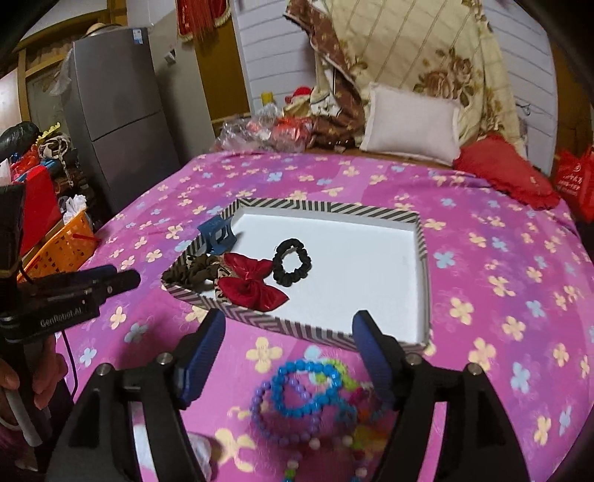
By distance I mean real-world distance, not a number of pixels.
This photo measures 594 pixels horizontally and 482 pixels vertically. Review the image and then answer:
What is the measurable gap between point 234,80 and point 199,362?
1470mm

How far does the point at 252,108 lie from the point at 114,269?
4.250 ft

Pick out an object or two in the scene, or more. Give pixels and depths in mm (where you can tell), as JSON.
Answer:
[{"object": "bedspread", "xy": [501, 260]}, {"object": "tray", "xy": [423, 260], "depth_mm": 245}]

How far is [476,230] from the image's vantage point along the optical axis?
12.24 inches

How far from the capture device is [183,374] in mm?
68

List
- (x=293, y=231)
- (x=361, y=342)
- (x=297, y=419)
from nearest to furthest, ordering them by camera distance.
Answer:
(x=361, y=342) < (x=297, y=419) < (x=293, y=231)

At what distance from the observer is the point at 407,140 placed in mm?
688

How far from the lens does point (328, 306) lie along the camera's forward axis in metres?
0.26

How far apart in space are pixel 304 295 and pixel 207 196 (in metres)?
0.42

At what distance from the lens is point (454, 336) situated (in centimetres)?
19.0

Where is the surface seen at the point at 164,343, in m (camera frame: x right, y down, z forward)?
(-0.154, 0.114, 0.242)

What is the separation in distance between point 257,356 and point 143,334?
0.17 m

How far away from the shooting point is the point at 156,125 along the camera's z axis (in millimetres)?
1096

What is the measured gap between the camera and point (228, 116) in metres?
1.23

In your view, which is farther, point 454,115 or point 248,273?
point 454,115

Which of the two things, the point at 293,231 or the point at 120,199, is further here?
the point at 120,199

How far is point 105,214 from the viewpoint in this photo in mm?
1046

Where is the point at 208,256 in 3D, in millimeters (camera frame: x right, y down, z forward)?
(-118, 4, 329)
